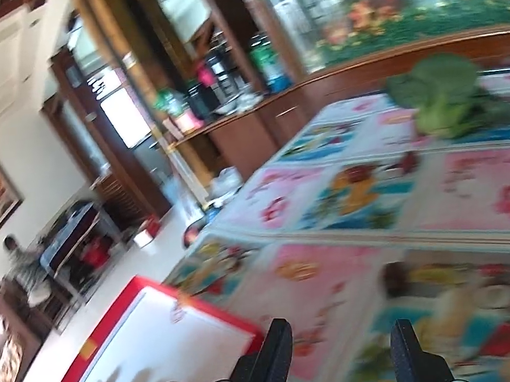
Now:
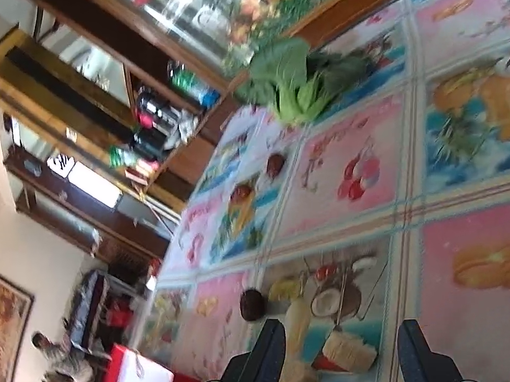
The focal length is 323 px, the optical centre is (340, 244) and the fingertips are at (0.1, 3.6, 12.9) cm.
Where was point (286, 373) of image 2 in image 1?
[446, 355]
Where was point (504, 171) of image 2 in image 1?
out of view
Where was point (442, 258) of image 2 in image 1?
out of view
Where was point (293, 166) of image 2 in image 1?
[430, 170]
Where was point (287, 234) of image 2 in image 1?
[434, 227]
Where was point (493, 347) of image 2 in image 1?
out of view
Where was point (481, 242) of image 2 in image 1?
out of view
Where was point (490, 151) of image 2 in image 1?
out of view
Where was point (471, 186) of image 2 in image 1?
out of view
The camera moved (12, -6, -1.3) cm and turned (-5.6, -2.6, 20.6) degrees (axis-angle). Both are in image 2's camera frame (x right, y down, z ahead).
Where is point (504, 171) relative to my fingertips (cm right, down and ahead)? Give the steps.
Same point in image 1: out of view, so can't triangulate
Estimated depth ≈ 15.3 cm
Right of the camera ≈ 8.7 cm
Down from the camera ≈ -3.8 cm
Offset = (right, down, depth) - fingertips = (8.7, -3.8, 15.3) - (0.1, 3.6, 12.9) = (8.6, -7.4, 2.4) cm
Between the fingers? no
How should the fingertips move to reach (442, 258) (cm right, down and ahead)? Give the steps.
Same point in image 1: out of view, so can't triangulate
Estimated depth ≈ 15.7 cm
Right of the camera ≈ 5.2 cm
Down from the camera ≈ 0.7 cm
Offset = (right, down, depth) - fingertips = (5.2, 0.7, 15.7) - (0.1, 3.6, 12.9) = (5.1, -2.9, 2.8) cm
Between the fingers? no
